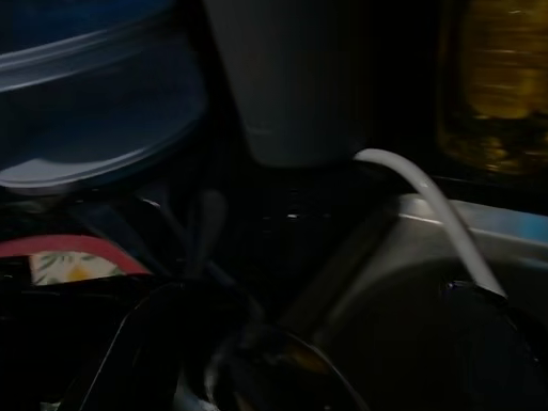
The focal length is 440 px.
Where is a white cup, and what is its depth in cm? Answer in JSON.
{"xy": [293, 73], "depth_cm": 30.4}
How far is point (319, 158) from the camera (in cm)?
33.5
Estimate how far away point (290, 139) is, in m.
0.332
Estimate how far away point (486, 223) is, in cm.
28.5
